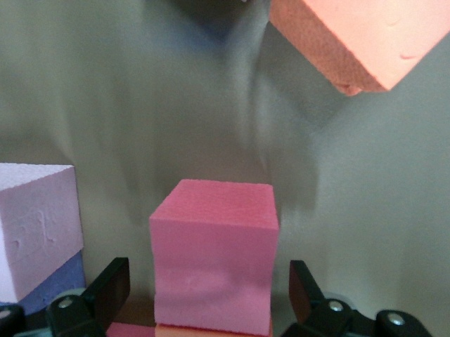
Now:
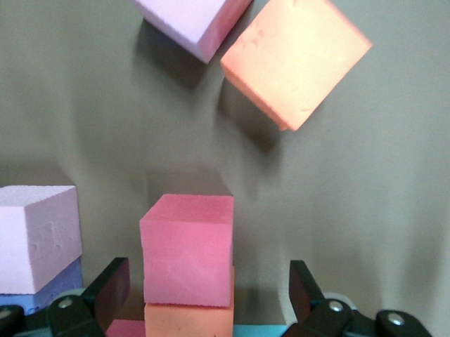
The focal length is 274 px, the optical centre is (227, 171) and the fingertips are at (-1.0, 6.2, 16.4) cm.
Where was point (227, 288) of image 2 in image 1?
[266, 311]
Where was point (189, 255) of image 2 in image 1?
[216, 265]
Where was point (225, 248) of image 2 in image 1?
[266, 258]
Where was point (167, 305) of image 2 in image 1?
[185, 327]
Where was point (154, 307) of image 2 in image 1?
[168, 330]
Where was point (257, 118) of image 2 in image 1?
[311, 79]
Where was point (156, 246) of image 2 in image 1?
[172, 252]
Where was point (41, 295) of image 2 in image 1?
[28, 302]
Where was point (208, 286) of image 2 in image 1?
[240, 307]
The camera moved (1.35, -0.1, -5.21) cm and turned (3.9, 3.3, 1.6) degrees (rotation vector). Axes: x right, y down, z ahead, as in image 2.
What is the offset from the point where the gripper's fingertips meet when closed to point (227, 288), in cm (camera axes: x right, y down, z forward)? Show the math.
In image 1: (266, 311)
Lens distortion: small
Without the rotation = (266, 311) rotated by (-3.9, -3.3, -1.6) degrees = (255, 333)
Shift in y = 333 - 288 = 45 px
Pixels from centre = 333 - 171 = 162 px
Depth = (focal length * move down - pixels from centre * move ahead) / shift = (274 * (-0.1) - 162 * (-5.21)) / 45 = (-27.4 - (-844.02)) / 45 = 816.62 / 45 = 18.1 cm
Right of the camera = (x - centre x) * depth / focal length = (227 - 227) * 18.1 / 274 = 0.0 cm
Down from the camera = (y - centre y) * depth / focal length = (288 - 171) * 18.1 / 274 = 7.7 cm
From the fingertips = (right, down, depth) - fingertips = (0.0, 7.7, 18.1) - (-1.0, 6.2, 16.4) = (1.0, 1.5, 1.7) cm
Between the fingers? no
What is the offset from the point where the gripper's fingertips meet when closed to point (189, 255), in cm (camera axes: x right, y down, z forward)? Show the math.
In image 1: (216, 265)
Lens distortion: small
Without the rotation = (216, 265) rotated by (-3.9, -3.3, -1.6) degrees = (203, 287)
Shift in y = 287 - 255 = 32 px
Pixels from centre = 287 - 171 = 116 px
Depth = (focal length * move down - pixels from centre * move ahead) / shift = (274 * (-0.1) - 116 * (-5.21)) / 32 = (-27.4 - (-604.36)) / 32 = 576.96 / 32 = 18.0 cm
Right of the camera = (x - centre x) * depth / focal length = (189 - 227) * 18.0 / 274 = -2.5 cm
Down from the camera = (y - centre y) * depth / focal length = (255 - 171) * 18.0 / 274 = 5.5 cm
From the fingertips = (right, down, depth) - fingertips = (-2.5, 5.5, 18.0) - (-1.0, 6.2, 16.4) = (-1.5, -0.7, 1.6) cm
Between the fingers? no
